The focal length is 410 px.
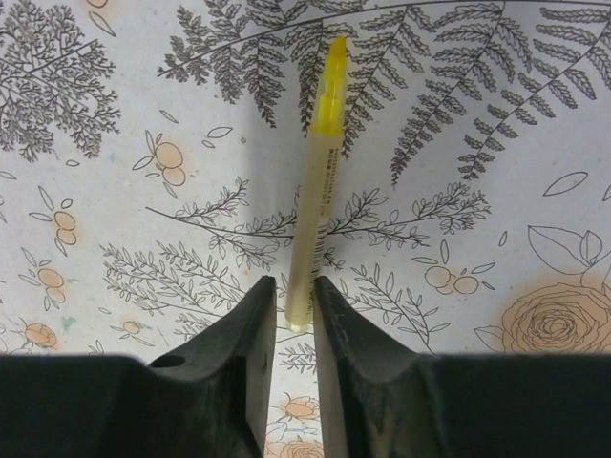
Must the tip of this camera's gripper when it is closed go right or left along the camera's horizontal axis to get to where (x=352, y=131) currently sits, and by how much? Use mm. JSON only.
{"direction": "right", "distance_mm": 19}

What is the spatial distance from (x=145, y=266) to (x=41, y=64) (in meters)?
0.083

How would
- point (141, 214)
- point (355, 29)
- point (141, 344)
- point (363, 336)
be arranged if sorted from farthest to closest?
point (141, 344)
point (141, 214)
point (355, 29)
point (363, 336)

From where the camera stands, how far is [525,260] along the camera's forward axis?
14.0 centimetres

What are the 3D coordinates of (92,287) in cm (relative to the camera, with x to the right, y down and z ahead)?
(-9.7, 2.7, 18.4)

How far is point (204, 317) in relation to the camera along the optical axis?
18.0 cm

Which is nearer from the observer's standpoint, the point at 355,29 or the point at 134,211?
the point at 355,29

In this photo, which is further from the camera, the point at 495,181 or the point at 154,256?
the point at 154,256

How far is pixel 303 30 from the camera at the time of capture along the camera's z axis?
118 mm

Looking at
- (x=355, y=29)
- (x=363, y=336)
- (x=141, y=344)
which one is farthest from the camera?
(x=141, y=344)

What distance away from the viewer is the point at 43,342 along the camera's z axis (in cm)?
21.1

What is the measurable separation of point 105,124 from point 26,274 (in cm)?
9.5

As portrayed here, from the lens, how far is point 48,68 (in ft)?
0.449

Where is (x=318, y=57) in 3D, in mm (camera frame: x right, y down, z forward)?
(4, -50, 121)

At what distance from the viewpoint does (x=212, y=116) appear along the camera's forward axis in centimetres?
13.5

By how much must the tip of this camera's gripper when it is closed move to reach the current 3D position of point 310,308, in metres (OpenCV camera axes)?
(0.006, 0.011, 0.014)

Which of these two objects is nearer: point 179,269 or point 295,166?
point 295,166

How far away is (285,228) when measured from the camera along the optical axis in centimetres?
15.1

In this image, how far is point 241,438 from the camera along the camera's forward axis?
6.9cm

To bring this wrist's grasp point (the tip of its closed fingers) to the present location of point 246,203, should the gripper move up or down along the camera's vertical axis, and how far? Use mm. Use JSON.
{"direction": "up", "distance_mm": 29}

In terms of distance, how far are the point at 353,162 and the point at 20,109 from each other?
12.1 cm

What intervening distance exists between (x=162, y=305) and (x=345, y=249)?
88 mm

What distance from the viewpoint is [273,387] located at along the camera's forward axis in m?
0.195

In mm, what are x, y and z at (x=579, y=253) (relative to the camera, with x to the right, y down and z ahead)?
(90, 8, 136)

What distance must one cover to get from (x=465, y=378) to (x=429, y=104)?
0.104 metres

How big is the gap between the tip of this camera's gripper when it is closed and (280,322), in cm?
3.2

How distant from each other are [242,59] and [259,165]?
0.111 ft
